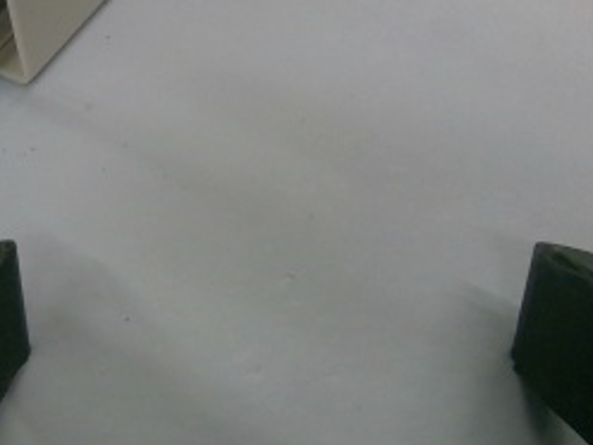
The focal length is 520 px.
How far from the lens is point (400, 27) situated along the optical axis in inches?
6.03

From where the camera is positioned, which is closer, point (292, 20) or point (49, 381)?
point (49, 381)

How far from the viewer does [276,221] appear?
120mm

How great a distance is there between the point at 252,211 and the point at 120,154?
35 mm

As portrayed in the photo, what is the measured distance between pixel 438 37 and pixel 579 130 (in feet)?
0.144

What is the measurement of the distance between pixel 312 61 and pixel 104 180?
0.065 m

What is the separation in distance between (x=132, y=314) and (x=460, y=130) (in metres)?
0.093

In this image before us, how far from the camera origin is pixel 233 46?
14.3 cm

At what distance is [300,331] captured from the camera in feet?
0.360

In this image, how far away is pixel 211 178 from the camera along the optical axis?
4.84 inches

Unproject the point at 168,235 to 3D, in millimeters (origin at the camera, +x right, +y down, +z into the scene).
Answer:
(-29, 3, 115)

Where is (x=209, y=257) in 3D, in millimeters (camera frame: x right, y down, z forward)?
(-20, 8, 114)

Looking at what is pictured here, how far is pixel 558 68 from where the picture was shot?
0.153m

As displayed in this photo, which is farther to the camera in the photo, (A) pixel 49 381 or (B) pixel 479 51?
(B) pixel 479 51

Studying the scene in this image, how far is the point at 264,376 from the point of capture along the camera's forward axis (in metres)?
0.104

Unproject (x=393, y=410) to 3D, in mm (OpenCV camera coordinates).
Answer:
(18, 37, 105)

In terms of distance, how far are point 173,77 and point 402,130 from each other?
0.061 metres

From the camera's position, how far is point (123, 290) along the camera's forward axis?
0.108m

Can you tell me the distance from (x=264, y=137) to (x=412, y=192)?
38mm

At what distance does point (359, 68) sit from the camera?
0.144 metres
